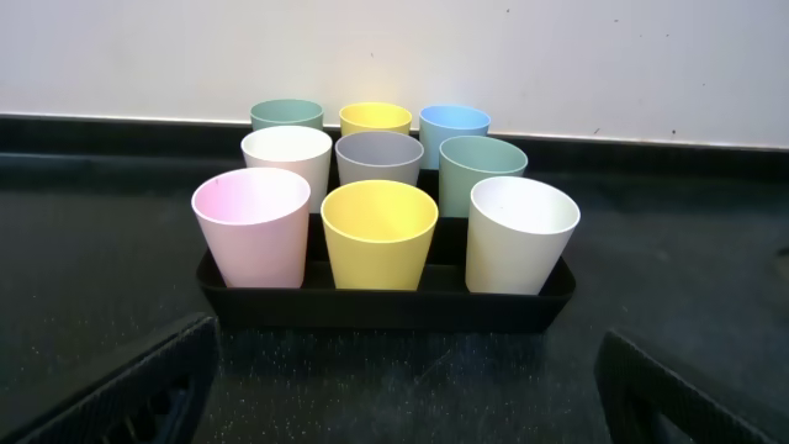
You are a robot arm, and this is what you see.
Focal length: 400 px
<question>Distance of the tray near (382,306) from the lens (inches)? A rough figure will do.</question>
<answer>The depth is 10 inches.</answer>
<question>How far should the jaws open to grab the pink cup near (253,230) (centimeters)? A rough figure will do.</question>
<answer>I'd put it at 7 centimeters.</answer>
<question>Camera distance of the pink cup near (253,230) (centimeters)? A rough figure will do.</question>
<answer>24 centimeters from the camera.</answer>
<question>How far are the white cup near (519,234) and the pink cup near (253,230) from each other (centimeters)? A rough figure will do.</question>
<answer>Around 16 centimeters.</answer>
